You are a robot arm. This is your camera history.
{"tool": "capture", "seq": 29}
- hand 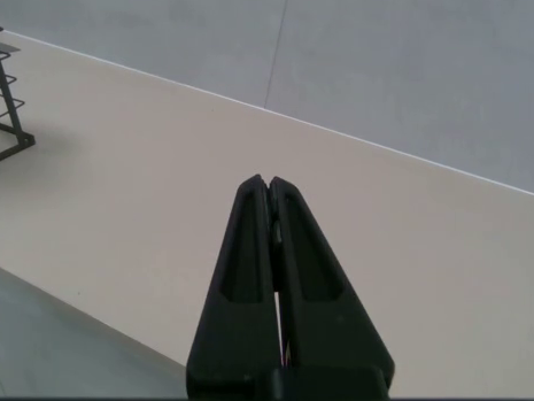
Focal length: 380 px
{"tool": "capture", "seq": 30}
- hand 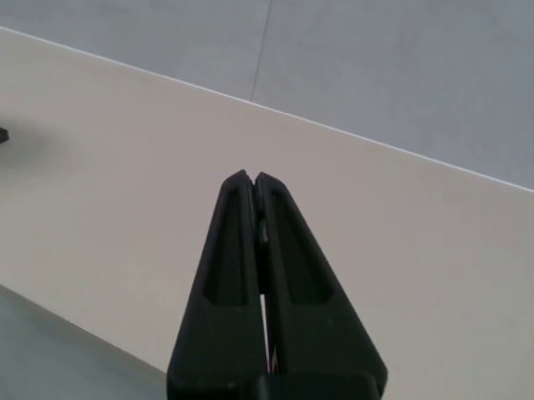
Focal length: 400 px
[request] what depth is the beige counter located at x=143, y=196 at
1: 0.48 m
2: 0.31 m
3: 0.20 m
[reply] 1
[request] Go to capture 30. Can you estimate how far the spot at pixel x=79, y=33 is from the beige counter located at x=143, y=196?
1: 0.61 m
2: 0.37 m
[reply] 1
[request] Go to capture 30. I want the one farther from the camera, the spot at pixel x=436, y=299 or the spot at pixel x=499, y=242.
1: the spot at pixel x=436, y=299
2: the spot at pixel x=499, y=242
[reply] 2
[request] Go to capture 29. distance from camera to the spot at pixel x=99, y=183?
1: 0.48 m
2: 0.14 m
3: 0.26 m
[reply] 1
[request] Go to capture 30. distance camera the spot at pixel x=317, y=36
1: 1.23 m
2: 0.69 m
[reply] 2
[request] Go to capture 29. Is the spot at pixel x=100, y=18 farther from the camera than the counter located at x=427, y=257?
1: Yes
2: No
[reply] 1
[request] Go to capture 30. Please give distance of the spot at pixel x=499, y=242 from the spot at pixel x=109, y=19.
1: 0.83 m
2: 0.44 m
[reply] 1
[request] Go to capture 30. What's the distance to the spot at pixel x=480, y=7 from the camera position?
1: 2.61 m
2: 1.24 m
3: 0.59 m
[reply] 3
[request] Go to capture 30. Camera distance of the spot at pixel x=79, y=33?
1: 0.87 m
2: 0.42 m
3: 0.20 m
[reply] 1
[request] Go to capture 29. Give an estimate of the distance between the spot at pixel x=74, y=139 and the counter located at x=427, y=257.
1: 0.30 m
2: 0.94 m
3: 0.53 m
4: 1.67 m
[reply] 3
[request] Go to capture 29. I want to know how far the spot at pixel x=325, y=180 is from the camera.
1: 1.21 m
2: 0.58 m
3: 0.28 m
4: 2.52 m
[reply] 2
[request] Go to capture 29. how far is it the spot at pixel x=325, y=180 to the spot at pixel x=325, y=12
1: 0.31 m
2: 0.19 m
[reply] 1
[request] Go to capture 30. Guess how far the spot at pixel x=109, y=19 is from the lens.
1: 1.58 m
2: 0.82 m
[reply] 2
